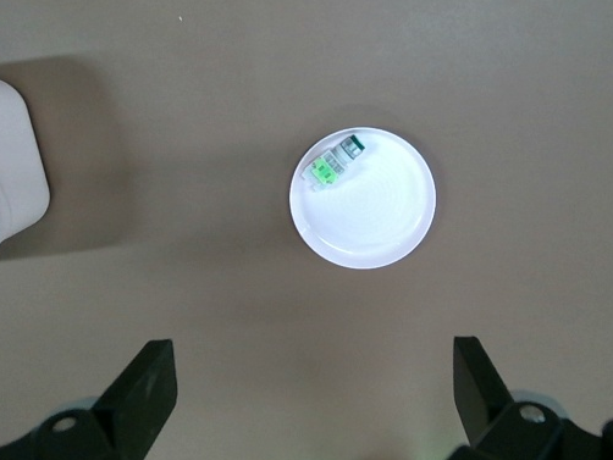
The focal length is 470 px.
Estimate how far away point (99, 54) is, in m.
0.594
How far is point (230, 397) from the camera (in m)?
0.684
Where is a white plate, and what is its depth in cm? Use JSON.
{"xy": [363, 222], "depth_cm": 61.9}
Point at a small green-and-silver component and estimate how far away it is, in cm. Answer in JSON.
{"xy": [331, 164], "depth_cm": 58.1}
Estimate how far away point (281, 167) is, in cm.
61.3
